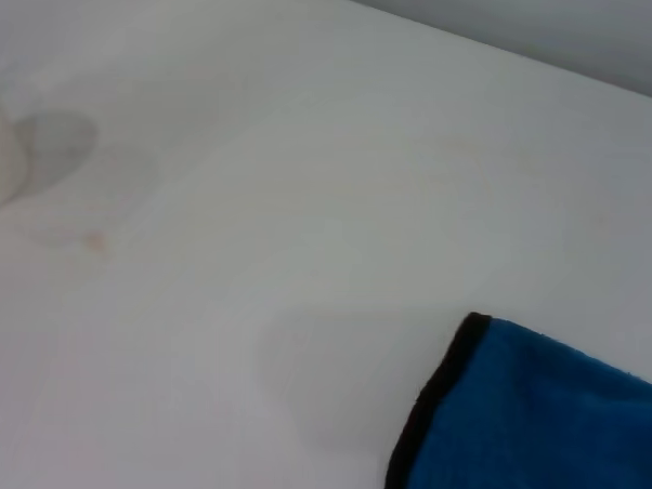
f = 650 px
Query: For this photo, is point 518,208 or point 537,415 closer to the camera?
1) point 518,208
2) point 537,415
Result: 2
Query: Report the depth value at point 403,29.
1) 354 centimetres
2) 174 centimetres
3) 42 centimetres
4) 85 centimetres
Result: 3
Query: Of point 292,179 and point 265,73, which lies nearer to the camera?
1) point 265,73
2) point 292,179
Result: 2
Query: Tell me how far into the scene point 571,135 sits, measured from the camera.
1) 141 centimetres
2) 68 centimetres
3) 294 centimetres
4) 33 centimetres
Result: 4
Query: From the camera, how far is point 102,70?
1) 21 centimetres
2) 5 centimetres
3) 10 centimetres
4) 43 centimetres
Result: 4
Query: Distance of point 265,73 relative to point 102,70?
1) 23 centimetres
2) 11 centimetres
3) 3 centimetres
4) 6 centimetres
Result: 2
